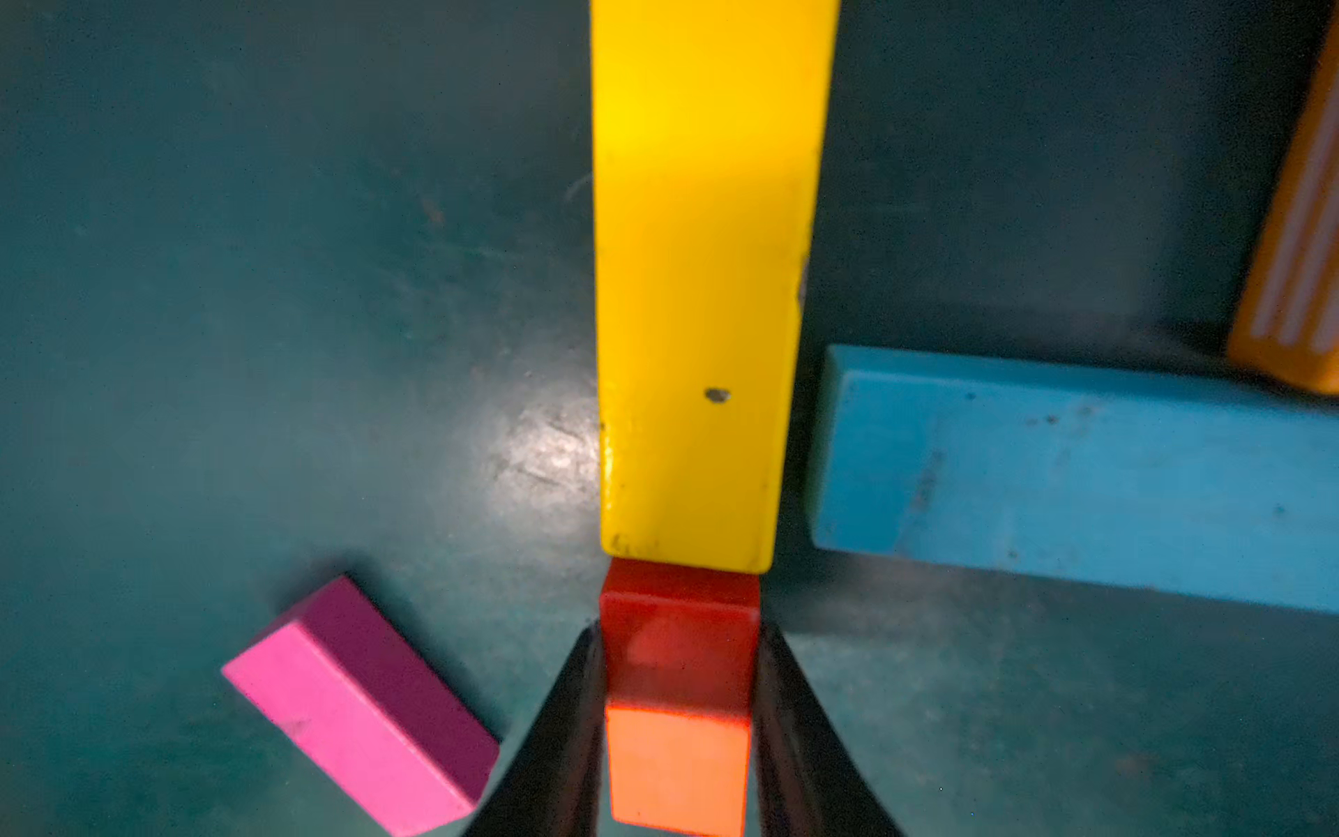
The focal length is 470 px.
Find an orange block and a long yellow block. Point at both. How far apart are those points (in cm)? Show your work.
Orange block: at (681, 620), depth ~ 8.6 cm
Long yellow block: at (708, 74), depth ~ 6.2 cm
Gap in the image plane ~ 7.7 cm
Depth gap = 8.6 - 6.2 = 2.4 cm
Straight-line distance = sqrt(gap in the image plane**2 + depth gap**2) = sqrt(7.7**2 + 2.4**2) = 8.1 cm
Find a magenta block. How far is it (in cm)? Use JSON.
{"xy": [332, 675], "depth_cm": 10.2}
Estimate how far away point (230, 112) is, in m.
0.082
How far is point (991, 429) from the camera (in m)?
0.070
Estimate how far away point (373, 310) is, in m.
0.091
